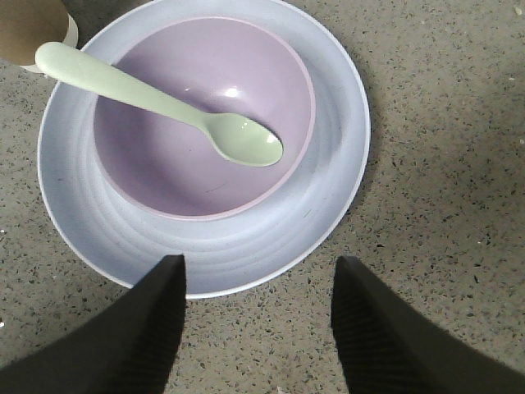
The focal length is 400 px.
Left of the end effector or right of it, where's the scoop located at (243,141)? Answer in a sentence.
For alignment with the scoop located at (243,141), the direction of travel is left.
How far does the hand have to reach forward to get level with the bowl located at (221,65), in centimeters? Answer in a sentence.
In the gripper's forward direction, the gap from the tips to the bowl located at (221,65) measures 19.6 centimeters.
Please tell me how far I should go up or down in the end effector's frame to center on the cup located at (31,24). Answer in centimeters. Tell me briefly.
Shift 7.4 centimeters up.
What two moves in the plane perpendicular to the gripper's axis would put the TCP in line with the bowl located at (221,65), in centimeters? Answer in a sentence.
It's 2.7 centimeters left and 4.7 centimeters up in the gripper's frame.
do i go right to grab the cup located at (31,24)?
No
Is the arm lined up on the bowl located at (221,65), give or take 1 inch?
No
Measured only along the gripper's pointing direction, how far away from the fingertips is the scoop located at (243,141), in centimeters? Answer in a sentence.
To be level with the scoop located at (243,141), the gripper must still advance 16.2 centimeters.
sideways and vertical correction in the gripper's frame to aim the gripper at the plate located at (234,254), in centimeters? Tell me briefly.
You'd move 1.7 centimeters left and 5.6 centimeters down.
